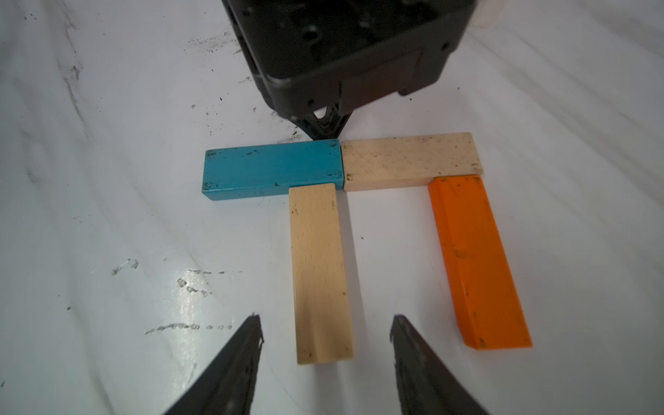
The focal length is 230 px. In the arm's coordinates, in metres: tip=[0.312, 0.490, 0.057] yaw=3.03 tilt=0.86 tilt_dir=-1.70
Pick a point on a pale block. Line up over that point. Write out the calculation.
Pale block: at (321, 273)
Going straight down, the gripper lands at: (324, 325)
Error right in the picture ≈ -0.002 m
Error up in the picture ≈ 0.024 m
Picture right, in the arm's axes = (cos(yaw), sin(yaw)) = (cos(3.03), sin(3.03)) = (-0.994, 0.111)
Picture up, in the arm's axes = (-sin(yaw), cos(yaw)) = (-0.111, -0.994)
Move = error right * picture right + error up * picture up = -0.002 * (-0.994, 0.111) + 0.024 * (-0.111, -0.994) = (-0.001, -0.024) m
Goal = tip + move = (0.312, 0.490) + (-0.001, -0.024) = (0.311, 0.466) m
Distance to move = sqrt((-0.001)^2 + (-0.024)^2) = 0.024 m
Lined up to begin with (within 0.02 m)? 0.024 >= 0.02, so no
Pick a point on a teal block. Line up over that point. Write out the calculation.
Teal block: at (270, 169)
Going straight down, the gripper lands at: (324, 325)
Error right in the picture ≈ -0.035 m
Error up in the picture ≈ 0.083 m
Picture right, in the arm's axes = (cos(yaw), sin(yaw)) = (cos(3.03), sin(3.03)) = (-0.994, 0.111)
Picture up, in the arm's axes = (-sin(yaw), cos(yaw)) = (-0.111, -0.994)
Move = error right * picture right + error up * picture up = -0.035 * (-0.994, 0.111) + 0.083 * (-0.111, -0.994) = (0.026, -0.086) m
Goal = tip + move = (0.312, 0.490) + (0.026, -0.086) = (0.338, 0.404) m
Distance to move = sqrt(0.026^2 + (-0.086)^2) = 0.090 m
Lined up to begin with (within 0.02 m)? 0.090 >= 0.02, so no
